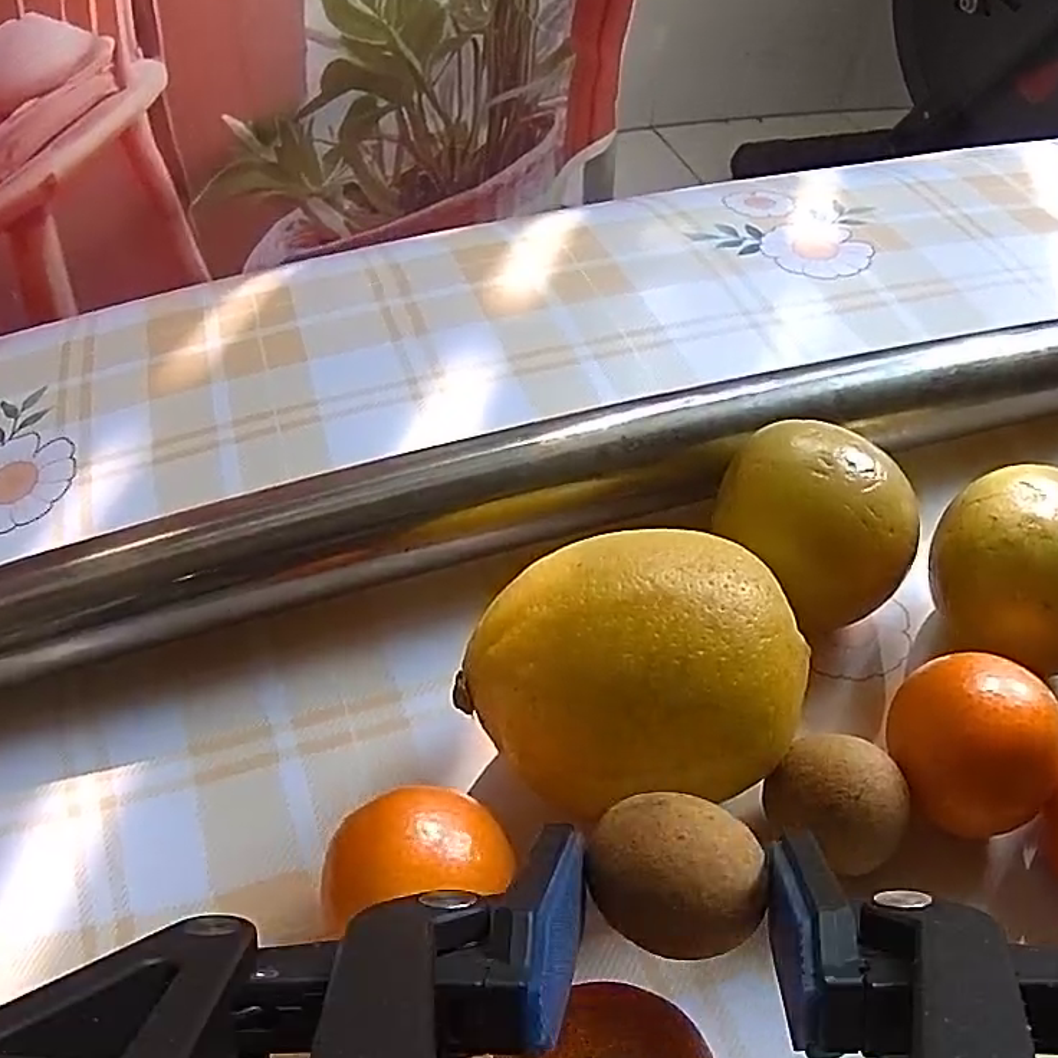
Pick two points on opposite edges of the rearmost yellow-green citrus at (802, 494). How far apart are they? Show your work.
True span ≈ 4.7 cm
Opposite edges: (750, 436), (891, 594)
Span in pixels = √((891 - 750)² + (594 - 436)²) = 212 px
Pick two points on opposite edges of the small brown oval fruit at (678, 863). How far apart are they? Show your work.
True span ≈ 2.3 cm
Opposite edges: (678, 794), (678, 960)
Span in pixels = 960 - 794 = 166 px
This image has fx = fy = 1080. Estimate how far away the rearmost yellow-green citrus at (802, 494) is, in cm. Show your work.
Distance from the camera = focal length · true span / span in pixels = 1080 · 4.7 / 212 = 23.9 cm
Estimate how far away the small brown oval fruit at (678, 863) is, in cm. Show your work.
Distance from the camera = focal length · true span / span in pixels = 1080 · 2.3 / 166 = 15.0 cm
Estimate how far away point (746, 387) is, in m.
0.260
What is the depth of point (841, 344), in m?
0.325
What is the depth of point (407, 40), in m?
0.688
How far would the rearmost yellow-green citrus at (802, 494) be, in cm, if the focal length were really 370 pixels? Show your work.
Distance from the camera = focal length · true span / span in pixels = 370 · 4.7 / 212 = 8.2 cm
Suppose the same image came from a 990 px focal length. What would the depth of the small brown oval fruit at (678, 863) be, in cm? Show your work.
Distance from the camera = focal length · true span / span in pixels = 990 · 2.3 / 166 = 13.7 cm
